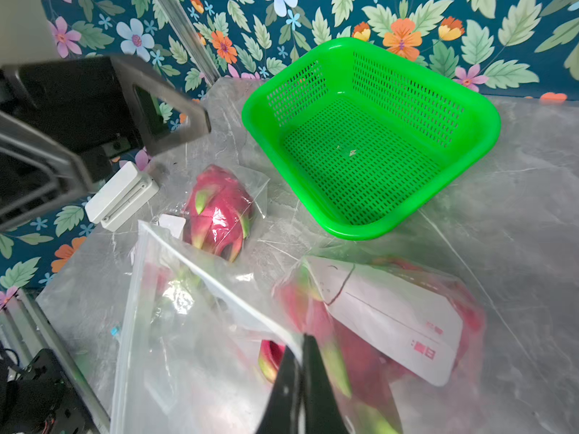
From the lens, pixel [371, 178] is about 42 cm away.
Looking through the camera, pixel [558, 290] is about 27 cm away.
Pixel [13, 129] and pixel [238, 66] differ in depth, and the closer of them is pixel [13, 129].
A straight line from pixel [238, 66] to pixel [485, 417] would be 84 cm long.
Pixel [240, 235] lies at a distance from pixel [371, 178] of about 24 cm.
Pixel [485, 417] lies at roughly 25 cm from the camera.
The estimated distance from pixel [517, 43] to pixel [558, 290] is 34 cm.
